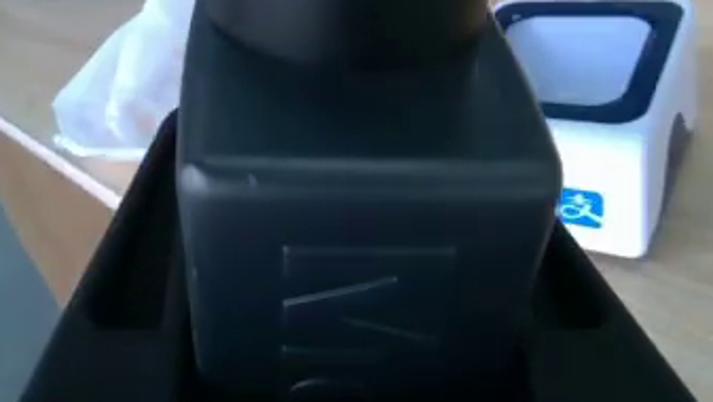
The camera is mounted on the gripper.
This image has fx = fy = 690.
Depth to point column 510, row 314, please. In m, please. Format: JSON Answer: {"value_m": 0.074}
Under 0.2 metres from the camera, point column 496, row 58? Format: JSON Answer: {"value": true}
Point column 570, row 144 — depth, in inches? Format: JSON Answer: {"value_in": 10.7}
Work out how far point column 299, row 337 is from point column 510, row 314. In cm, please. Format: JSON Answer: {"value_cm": 2.2}
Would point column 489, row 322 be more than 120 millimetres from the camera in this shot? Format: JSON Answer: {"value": false}
